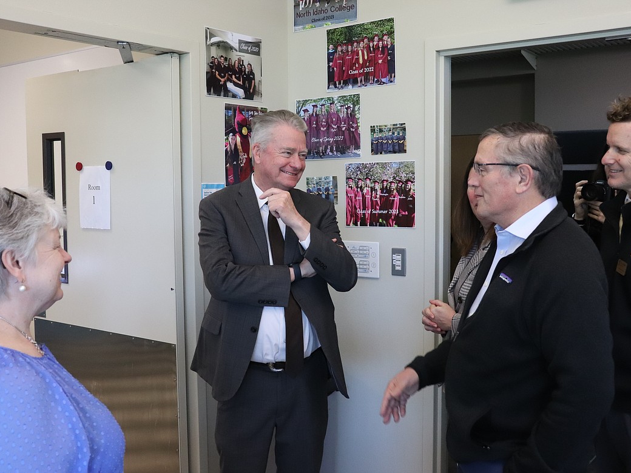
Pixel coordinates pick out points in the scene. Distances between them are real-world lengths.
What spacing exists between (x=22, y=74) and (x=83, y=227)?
5.33 ft

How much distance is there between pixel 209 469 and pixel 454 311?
146 cm

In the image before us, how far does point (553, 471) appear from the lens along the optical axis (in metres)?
1.36

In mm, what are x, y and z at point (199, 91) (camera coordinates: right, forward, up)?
(-518, 2684, 651)

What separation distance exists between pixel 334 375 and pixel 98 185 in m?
1.45

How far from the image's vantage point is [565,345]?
1.33 meters

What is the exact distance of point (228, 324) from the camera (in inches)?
84.7

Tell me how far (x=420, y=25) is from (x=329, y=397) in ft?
6.19

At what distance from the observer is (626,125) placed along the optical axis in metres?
2.02

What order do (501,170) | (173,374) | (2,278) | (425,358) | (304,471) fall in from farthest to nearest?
(173,374)
(304,471)
(425,358)
(501,170)
(2,278)

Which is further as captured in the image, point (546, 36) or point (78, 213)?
point (78, 213)

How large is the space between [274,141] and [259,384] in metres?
0.90

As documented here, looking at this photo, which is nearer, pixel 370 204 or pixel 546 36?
pixel 546 36

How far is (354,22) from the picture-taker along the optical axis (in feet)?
9.65

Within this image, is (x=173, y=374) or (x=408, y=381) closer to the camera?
(x=408, y=381)

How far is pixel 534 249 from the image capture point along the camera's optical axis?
146 cm

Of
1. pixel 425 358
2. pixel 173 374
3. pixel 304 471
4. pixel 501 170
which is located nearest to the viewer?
pixel 501 170

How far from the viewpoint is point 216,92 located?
2764 mm

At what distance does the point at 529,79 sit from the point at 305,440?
4.48m

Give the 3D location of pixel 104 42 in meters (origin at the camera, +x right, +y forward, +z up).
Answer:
(-0.84, 2.39, 0.78)

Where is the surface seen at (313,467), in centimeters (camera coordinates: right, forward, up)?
(-1, 231, -89)

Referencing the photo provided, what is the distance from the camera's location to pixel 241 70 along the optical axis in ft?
9.49

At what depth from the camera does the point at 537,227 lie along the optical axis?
1482mm
